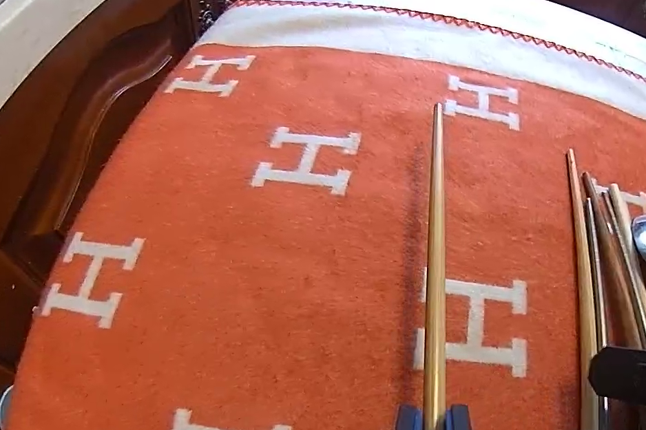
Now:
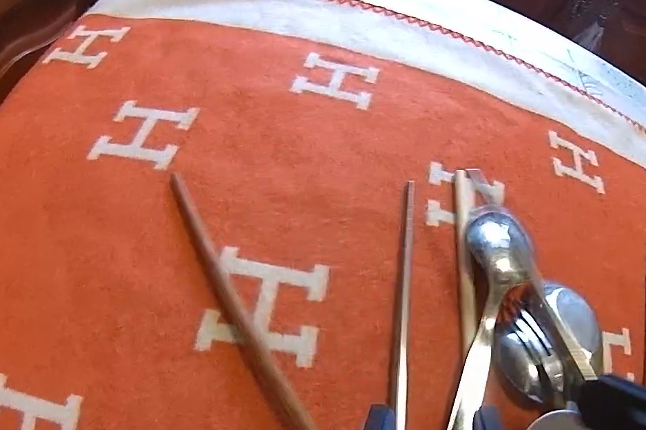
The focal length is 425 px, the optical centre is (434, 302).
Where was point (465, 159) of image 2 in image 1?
[613, 172]
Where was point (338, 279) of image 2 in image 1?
[536, 293]
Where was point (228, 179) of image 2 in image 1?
[413, 202]
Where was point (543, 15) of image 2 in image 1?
[617, 17]
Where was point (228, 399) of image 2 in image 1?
hidden
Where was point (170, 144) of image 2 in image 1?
[341, 169]
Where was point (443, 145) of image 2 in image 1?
[592, 160]
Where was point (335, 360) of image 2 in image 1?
[545, 369]
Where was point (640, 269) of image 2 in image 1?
out of view
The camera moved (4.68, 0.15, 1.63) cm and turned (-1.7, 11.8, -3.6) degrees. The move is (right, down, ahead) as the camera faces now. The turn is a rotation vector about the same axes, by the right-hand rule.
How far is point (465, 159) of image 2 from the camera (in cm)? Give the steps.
Match in image 1: (613, 172)
Lens distortion: too large to triangulate
Estimated depth ≈ 23.5 cm
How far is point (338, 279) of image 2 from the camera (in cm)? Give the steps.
Match in image 1: (536, 293)
Lens distortion: small
Without the rotation = (536, 293) rotated by (1.7, -11.8, 3.6) degrees = (447, 284)
Disparity in x = 447 - 338 = 109 px
Pixels from centre = 447 - 434 = 13 px
Depth = (focal length · move right - pixels from centre · move ahead) / disparity = (425 · 4.68 - 13 · 1.63) / 109 = (1989 - 21.19) / 109 = 1967.81 / 109 = 18.1 cm
